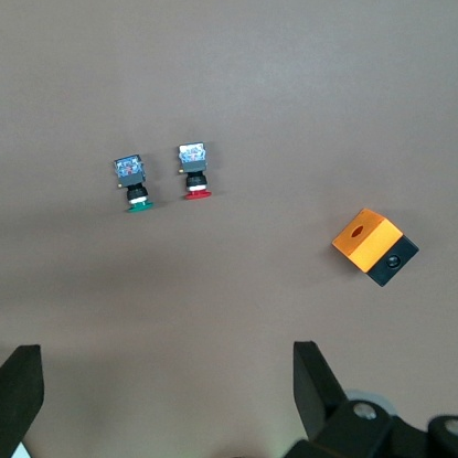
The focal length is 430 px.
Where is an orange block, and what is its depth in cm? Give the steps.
Position in the image: (369, 236)
Edge pixels: (349, 258), (386, 219)
Apparent size = sqrt((386 - 349)**2 + (258 - 219)**2) = 54 px
Actual size ~ 7.0 cm
Distance = focal length * actual size / apparent size = 430 * 7.0 / 54 = 55.7 cm
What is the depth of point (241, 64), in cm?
59.6
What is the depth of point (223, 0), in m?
0.580
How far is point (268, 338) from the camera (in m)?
0.667
